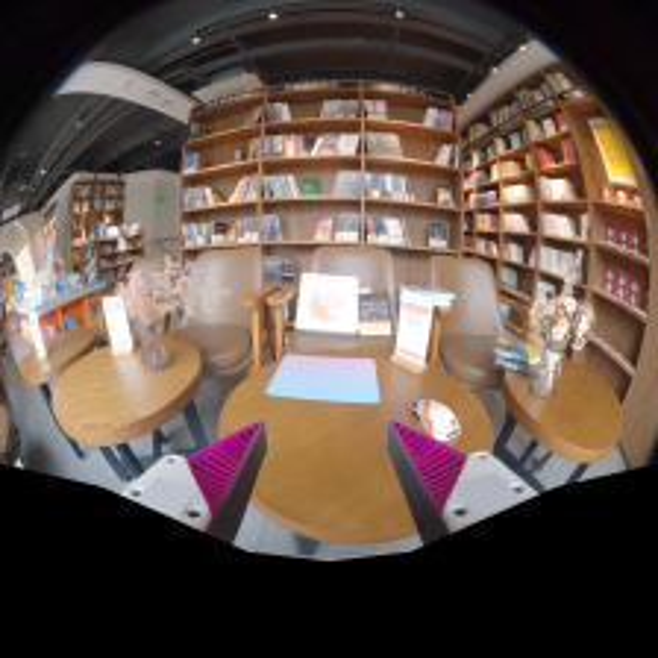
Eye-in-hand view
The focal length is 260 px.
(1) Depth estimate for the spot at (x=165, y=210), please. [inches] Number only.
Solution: 196.3
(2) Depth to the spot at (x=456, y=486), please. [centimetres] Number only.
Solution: 7.6
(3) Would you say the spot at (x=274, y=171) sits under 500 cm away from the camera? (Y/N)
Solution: Y
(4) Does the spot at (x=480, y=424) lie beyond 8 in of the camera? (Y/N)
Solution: Y
